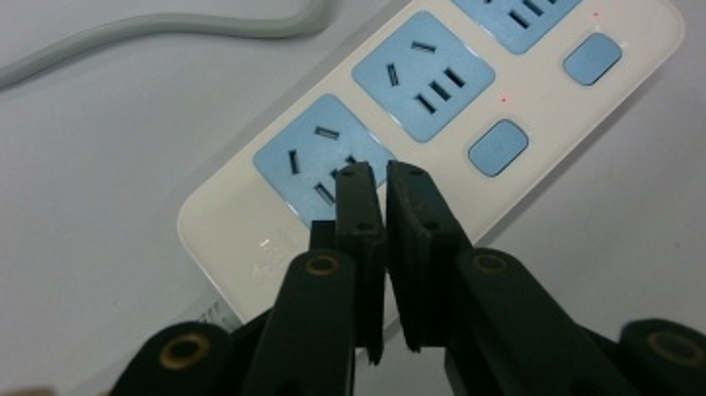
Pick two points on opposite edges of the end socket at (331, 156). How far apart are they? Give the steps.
Real size ≈ 3.4 cm
Opposite edges: (283, 198), (366, 127)
Apparent size = √((366 - 283)² + (198 - 127)²) = 109 px
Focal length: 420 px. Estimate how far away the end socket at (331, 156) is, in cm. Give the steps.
Distance from the camera = focal length · real size / apparent size = 420 · 3.4 / 109 = 13.1 cm
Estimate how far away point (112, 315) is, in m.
0.157
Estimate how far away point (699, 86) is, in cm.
16.0
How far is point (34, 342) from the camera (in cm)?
15.7
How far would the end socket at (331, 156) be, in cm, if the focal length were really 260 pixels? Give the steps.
Distance from the camera = focal length · real size / apparent size = 260 · 3.4 / 109 = 8.1 cm
